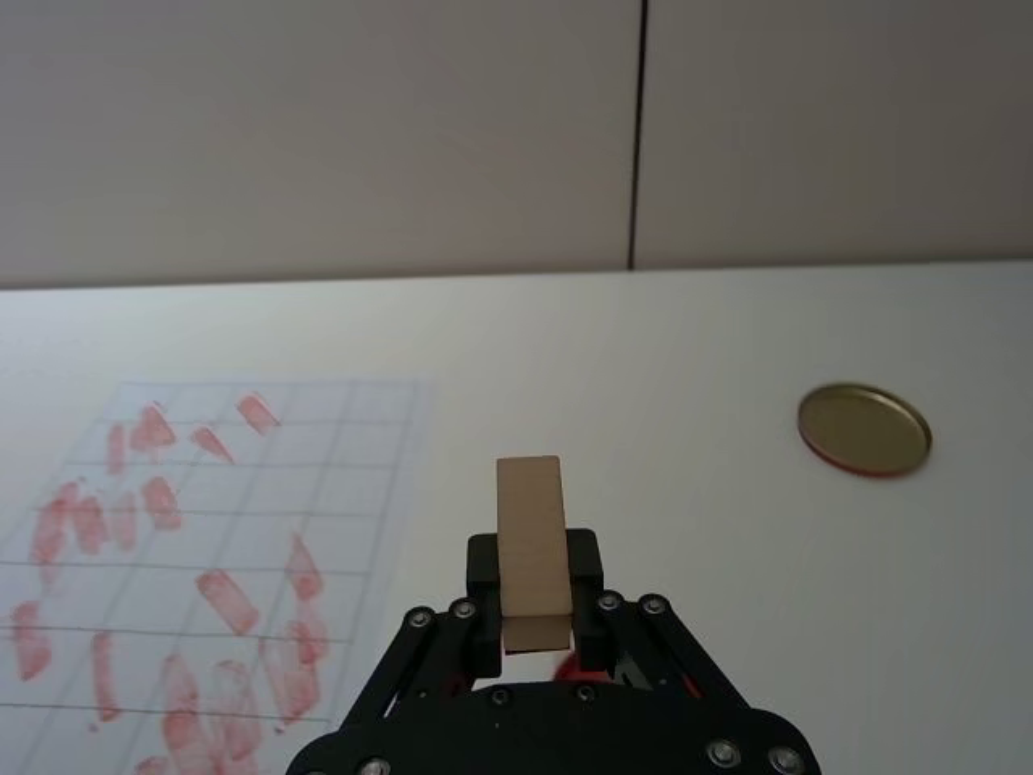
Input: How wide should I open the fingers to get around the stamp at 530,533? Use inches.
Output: 0.7 inches
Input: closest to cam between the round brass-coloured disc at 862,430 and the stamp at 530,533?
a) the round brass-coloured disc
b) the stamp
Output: b) the stamp
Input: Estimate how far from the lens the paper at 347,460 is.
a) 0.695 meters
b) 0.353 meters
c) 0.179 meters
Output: b) 0.353 meters
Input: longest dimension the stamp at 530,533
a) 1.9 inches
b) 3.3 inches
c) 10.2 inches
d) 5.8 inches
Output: a) 1.9 inches
